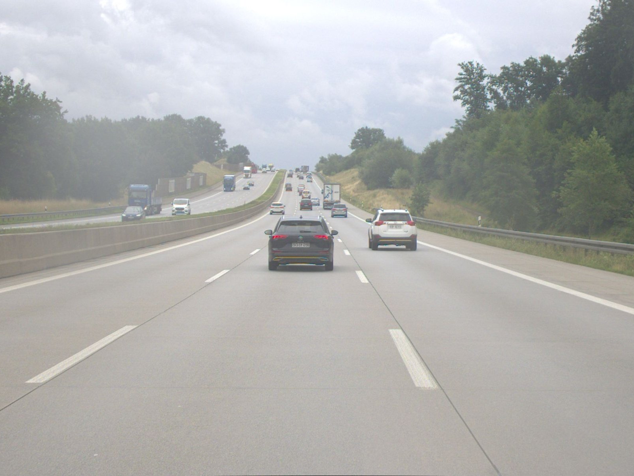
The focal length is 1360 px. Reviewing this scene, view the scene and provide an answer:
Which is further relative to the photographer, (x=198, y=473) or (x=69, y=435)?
(x=69, y=435)

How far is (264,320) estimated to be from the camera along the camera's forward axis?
19278 millimetres

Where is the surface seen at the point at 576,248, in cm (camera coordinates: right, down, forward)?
(939, 38, 4910)

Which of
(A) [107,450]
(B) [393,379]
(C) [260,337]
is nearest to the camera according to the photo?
(A) [107,450]

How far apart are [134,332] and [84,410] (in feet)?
21.8

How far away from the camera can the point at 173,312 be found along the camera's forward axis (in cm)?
2061

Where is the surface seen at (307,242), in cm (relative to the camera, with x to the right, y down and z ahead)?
(-23, 11, 3325)

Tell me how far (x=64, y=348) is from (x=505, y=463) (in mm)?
7830

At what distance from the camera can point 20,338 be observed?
1634 cm

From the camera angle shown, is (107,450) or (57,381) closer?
(107,450)

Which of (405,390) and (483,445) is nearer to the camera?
(483,445)

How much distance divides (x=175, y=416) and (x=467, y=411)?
90.3 inches

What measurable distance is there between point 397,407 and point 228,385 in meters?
1.93

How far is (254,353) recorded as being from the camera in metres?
15.0

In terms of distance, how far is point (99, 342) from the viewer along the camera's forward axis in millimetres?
15873

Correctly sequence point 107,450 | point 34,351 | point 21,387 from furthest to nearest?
1. point 34,351
2. point 21,387
3. point 107,450

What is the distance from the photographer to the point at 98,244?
4340 centimetres

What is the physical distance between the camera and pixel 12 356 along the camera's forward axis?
14.3m

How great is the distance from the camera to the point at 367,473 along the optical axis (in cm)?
813

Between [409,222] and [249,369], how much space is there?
39367 millimetres

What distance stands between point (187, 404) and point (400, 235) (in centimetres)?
4181

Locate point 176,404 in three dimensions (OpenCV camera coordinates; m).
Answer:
(-1.13, 1.33, 10.92)

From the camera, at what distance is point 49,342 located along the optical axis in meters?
15.9
